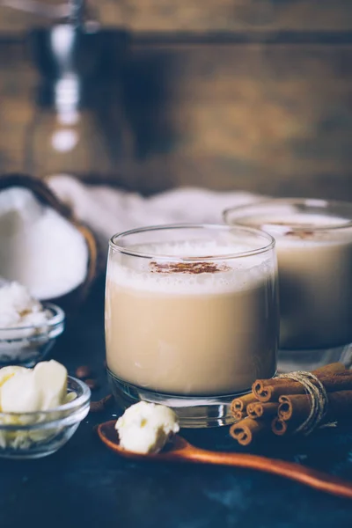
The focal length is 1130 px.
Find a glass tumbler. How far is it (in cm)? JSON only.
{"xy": [190, 318], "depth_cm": 52.5}
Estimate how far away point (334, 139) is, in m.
0.86
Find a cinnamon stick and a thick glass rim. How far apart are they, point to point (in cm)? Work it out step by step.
Cinnamon stick: pixel (287, 384), depth ≈ 53.5 cm
Thick glass rim: pixel (194, 225), depth ≈ 58.8 cm
Offset in the image plane ≈ 8.8 cm
Depth offset = 58.8 - 53.5 = 5.3 cm
Total distance = sqrt(offset in the image plane^2 + depth offset^2) = sqrt(8.8^2 + 5.3^2) = 10.3 cm
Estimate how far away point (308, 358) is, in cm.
60.5
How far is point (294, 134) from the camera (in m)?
0.85
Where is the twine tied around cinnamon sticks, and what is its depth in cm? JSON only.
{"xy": [315, 399], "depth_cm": 52.9}
